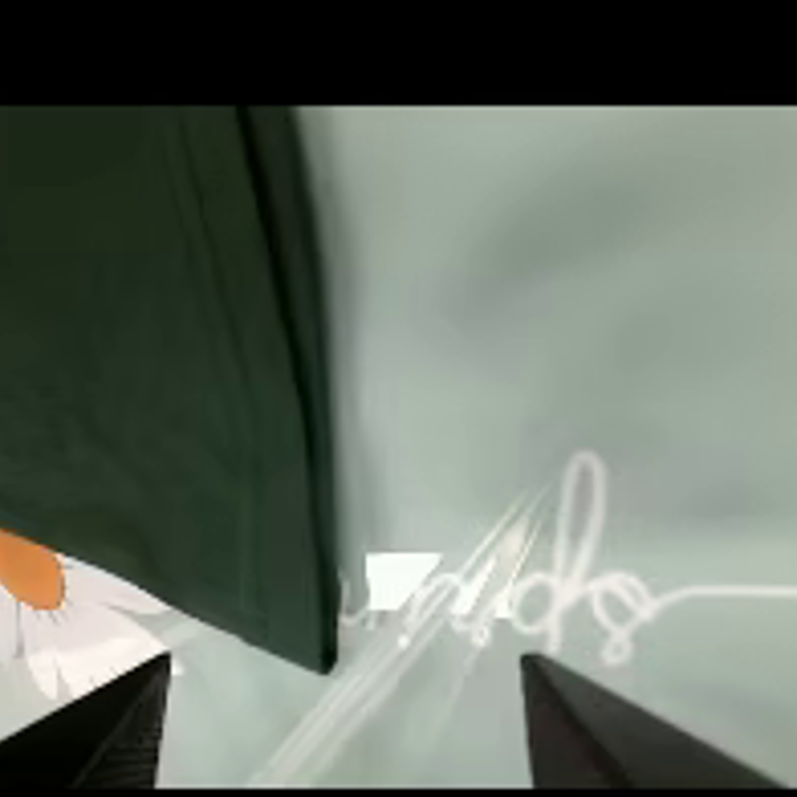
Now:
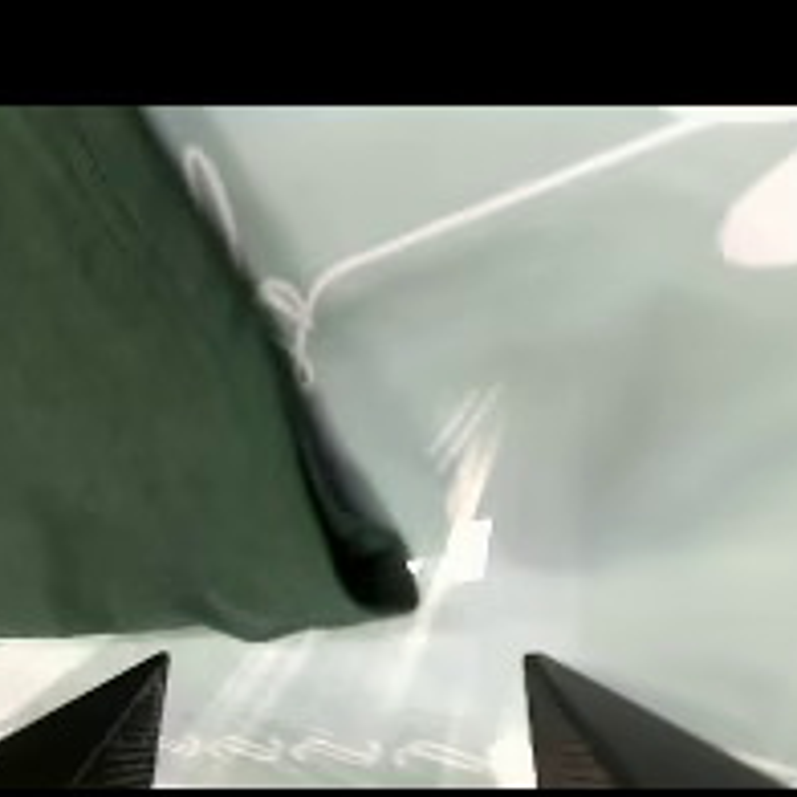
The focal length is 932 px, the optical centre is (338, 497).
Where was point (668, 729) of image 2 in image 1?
on the gripper
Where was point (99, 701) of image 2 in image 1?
on the gripper
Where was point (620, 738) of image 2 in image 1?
on the gripper
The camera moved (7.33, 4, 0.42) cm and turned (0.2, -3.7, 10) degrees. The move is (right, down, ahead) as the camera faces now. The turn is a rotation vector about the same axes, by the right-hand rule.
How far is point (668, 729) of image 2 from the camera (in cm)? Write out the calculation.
Same point in image 1: it moves with the camera, so can't triangulate
Estimated depth ≈ 15.2 cm
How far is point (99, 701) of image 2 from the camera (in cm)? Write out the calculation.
Same point in image 1: it moves with the camera, so can't triangulate
Estimated depth ≈ 16.5 cm
